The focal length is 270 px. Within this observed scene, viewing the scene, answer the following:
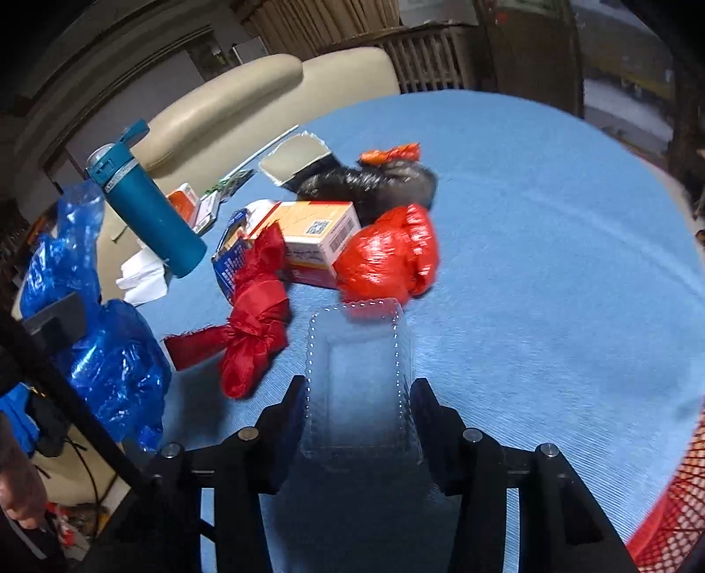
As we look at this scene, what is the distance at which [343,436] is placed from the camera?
0.342 ft

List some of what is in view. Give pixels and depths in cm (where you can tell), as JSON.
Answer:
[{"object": "red mesh basket", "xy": [670, 520]}, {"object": "clear plastic container", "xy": [356, 353]}, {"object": "knotted red bag", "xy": [255, 318], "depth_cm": 16.2}, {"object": "black bag", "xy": [370, 185], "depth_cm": 18.9}, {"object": "held blue bag", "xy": [114, 366]}, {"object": "orange-and-white box", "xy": [317, 234], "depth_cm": 16.5}]

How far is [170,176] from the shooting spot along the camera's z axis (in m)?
0.48

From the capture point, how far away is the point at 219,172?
1.820 ft

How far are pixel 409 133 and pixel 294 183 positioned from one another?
0.24 m

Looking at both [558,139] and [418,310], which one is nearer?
[418,310]

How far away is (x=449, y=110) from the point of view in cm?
36.9

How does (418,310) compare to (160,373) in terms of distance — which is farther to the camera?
(418,310)

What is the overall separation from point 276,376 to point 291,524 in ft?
0.32

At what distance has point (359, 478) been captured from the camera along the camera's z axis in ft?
0.40

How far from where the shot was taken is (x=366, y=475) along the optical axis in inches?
4.84

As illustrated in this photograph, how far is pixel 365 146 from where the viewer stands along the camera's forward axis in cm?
34.2

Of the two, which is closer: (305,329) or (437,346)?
(437,346)

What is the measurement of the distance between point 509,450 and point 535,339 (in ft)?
0.30

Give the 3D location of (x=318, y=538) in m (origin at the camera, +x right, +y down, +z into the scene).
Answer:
(-0.021, 0.123, 0.107)

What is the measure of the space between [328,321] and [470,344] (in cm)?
8.2

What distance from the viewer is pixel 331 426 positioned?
10.7 centimetres

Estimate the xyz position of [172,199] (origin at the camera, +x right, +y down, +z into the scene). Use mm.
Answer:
(-309, -187, 349)
